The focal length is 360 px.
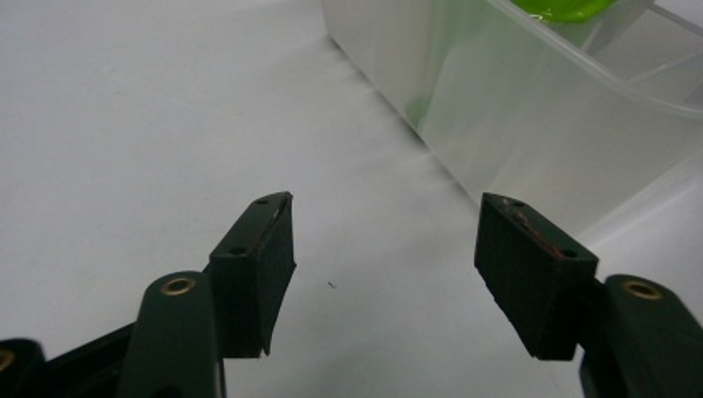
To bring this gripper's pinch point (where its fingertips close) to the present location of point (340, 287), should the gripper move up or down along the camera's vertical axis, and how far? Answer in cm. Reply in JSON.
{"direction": "down", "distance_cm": 3.1}

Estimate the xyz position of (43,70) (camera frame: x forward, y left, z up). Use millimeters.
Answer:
(239, 206, 86)

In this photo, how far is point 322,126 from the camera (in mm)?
210

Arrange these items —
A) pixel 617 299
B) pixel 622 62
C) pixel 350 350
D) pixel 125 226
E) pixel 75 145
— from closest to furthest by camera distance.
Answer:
1. pixel 617 299
2. pixel 350 350
3. pixel 125 226
4. pixel 75 145
5. pixel 622 62

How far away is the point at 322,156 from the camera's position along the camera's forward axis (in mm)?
197

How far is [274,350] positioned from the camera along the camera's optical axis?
0.460 feet

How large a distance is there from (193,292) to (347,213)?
0.377 ft

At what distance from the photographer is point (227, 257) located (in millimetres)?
70

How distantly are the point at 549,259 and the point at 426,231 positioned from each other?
10.0 cm

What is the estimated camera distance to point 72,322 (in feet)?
0.477

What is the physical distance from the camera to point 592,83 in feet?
0.304

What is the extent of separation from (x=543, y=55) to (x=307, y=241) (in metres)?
0.117

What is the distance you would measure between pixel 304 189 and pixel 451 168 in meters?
0.075

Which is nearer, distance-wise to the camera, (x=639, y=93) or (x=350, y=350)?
(x=639, y=93)

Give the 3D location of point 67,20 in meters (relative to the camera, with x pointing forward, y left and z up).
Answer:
(0.273, 0.217, 0.136)

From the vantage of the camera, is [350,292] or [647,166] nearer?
[647,166]

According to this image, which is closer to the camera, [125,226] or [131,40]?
[125,226]

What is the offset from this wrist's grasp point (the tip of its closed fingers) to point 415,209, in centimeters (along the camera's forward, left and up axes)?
(6.5, -2.2, 0.2)

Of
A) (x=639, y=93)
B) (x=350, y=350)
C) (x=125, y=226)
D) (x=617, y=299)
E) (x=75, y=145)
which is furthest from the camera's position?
(x=75, y=145)

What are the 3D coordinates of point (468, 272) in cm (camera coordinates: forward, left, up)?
(15.9, -5.2, -3.3)

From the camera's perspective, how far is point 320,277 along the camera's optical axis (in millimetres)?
158

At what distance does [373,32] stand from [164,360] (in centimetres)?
18.8

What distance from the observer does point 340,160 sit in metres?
0.196

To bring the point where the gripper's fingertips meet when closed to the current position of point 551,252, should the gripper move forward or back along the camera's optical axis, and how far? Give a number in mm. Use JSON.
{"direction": "back", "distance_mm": 42}

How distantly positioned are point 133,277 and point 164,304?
0.375ft

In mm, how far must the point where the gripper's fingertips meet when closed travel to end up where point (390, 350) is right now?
59

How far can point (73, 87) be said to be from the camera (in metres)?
0.229
